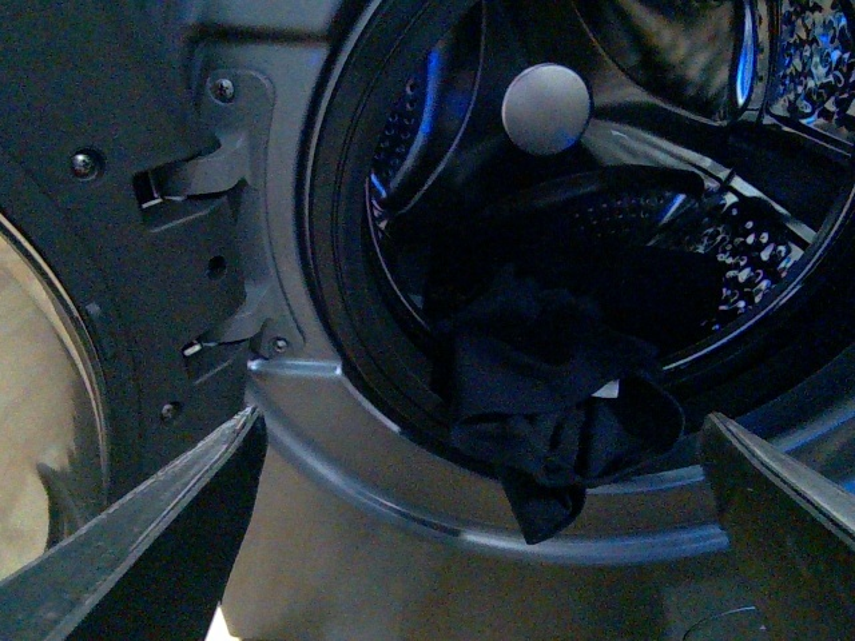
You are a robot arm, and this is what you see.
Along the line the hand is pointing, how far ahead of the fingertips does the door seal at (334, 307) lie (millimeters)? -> 207 mm or so.
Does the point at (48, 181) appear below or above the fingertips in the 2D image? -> The point at (48, 181) appears above the fingertips in the 2D image.
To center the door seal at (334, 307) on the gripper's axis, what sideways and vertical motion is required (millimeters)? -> The gripper should go 66 mm to the left and 84 mm down.
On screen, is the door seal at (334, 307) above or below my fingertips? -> The door seal at (334, 307) appears above the fingertips in the shot.
